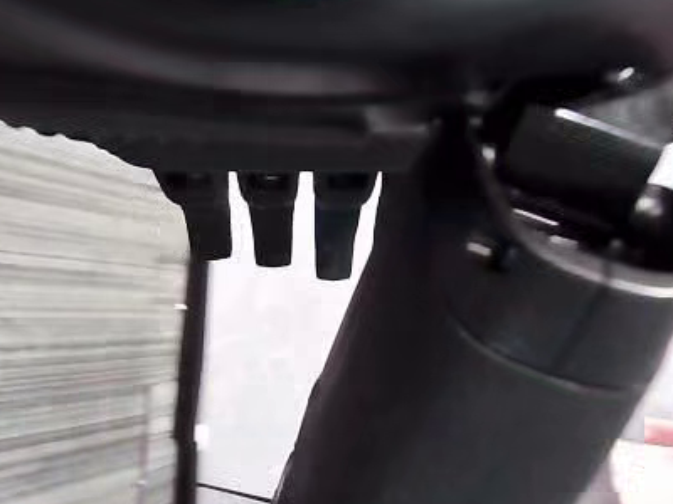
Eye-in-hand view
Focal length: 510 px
The actual distance between the point at (291, 79) and the point at (204, 86) is close to 1 cm.
In this photo, of the point at (160, 383) and the point at (145, 148), the one closer to the camera is the point at (145, 148).
In the real scene, the point at (554, 126) and the point at (138, 390) are separated by 87 cm, point to point.
The point at (554, 126) sits 5 cm from the camera.
The distance from the camera to the point at (138, 390) is 82 cm.
The distance from the camera to the point at (204, 86) is 6 cm.
